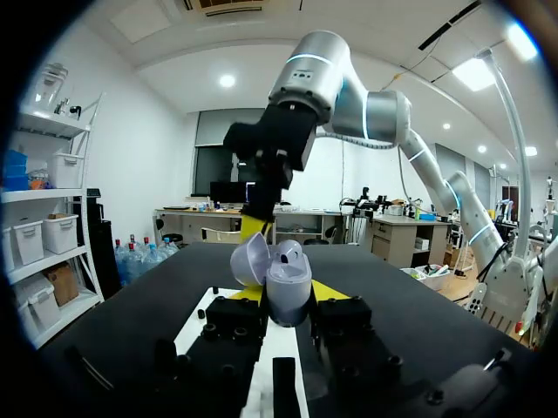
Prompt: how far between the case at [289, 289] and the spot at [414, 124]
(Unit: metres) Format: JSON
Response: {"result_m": 3.77}

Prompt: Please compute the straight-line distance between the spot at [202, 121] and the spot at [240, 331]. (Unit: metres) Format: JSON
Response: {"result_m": 3.50}

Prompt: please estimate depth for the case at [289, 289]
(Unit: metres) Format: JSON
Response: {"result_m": 0.09}

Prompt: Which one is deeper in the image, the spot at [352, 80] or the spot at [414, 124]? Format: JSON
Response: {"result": "spot at [414, 124]"}

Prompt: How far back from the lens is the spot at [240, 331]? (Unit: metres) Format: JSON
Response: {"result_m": 0.07}

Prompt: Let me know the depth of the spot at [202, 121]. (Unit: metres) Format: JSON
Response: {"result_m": 2.74}

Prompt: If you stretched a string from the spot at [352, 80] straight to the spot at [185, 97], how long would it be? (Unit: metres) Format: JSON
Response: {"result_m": 2.93}

